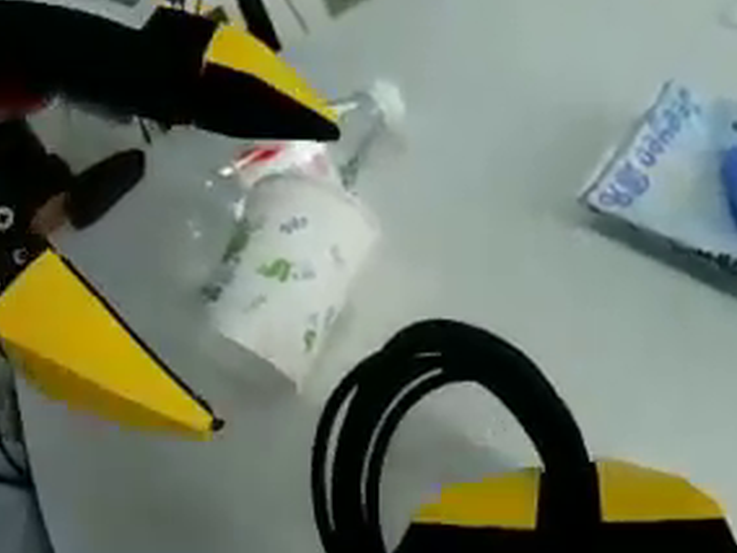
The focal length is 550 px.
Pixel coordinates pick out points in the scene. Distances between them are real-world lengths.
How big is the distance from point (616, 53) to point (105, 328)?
0.37 meters

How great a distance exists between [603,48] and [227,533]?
0.39m

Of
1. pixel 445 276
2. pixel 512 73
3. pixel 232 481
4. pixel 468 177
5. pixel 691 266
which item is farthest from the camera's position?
pixel 512 73

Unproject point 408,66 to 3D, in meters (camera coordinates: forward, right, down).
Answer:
(0.444, 0.028, -0.177)

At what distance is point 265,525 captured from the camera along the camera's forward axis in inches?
8.30

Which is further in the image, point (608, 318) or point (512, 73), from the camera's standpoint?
point (512, 73)

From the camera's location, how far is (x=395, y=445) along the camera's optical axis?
0.695 ft

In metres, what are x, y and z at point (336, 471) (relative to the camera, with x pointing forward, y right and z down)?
(0.179, -0.014, 0.065)

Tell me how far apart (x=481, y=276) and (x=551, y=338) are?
51 mm

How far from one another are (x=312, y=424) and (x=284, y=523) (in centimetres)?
4.6

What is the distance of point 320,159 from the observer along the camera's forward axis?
315mm

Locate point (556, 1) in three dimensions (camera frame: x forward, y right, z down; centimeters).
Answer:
(44.5, 16.3, -25.8)

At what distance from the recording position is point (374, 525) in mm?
172

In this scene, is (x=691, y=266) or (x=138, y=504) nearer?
(x=691, y=266)

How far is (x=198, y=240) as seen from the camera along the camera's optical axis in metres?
0.38

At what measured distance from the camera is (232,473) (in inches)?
9.28

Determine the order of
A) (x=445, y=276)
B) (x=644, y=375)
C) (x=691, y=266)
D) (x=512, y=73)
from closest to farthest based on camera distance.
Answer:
(x=644, y=375)
(x=691, y=266)
(x=445, y=276)
(x=512, y=73)

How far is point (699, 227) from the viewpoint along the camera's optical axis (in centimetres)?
20.6

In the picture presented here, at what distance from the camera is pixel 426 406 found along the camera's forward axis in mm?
218

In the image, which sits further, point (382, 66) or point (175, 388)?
point (382, 66)

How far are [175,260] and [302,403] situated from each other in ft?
0.59

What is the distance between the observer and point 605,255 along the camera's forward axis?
0.750 feet

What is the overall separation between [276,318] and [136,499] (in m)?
0.13
